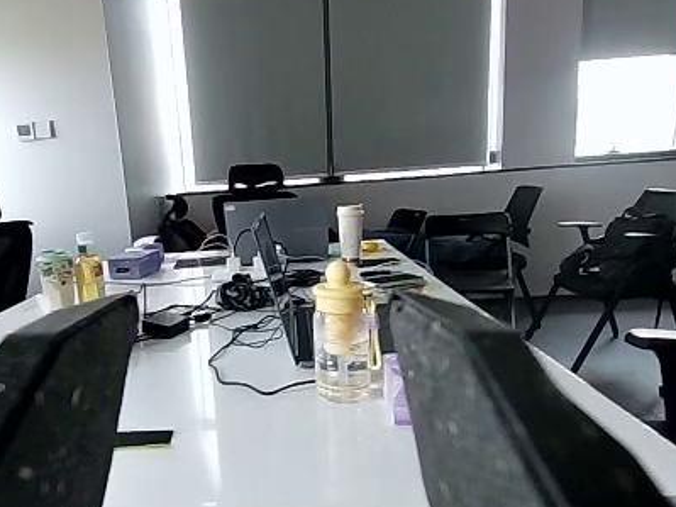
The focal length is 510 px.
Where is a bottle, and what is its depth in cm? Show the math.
Position in the image: (341, 333)
Opposite edges: (338, 262), (343, 400)
Size in the image = √((343 − 338)² + (400 − 262)²) = 138 px
Real size ≈ 18.5 cm
Distance from the camera = focal length × real size / size in the image = 510 × 18.5 / 138 = 68.4 cm
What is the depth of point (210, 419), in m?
0.666
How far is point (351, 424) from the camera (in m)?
0.626
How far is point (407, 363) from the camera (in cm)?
9.3
